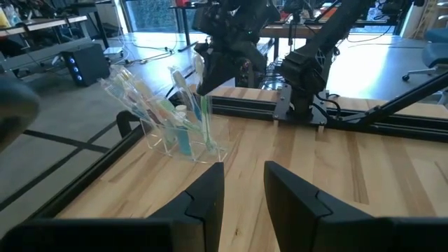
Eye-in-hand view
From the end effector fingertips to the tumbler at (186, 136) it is 35.9cm.
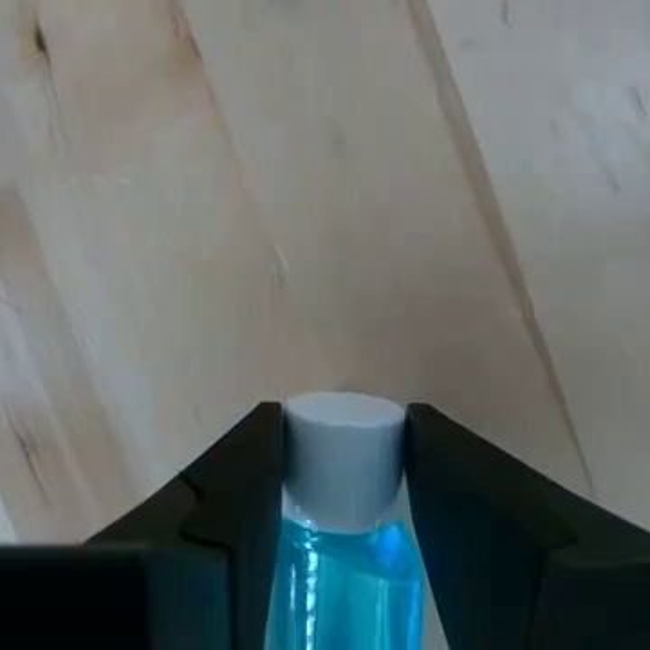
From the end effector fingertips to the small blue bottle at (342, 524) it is 1.9cm.
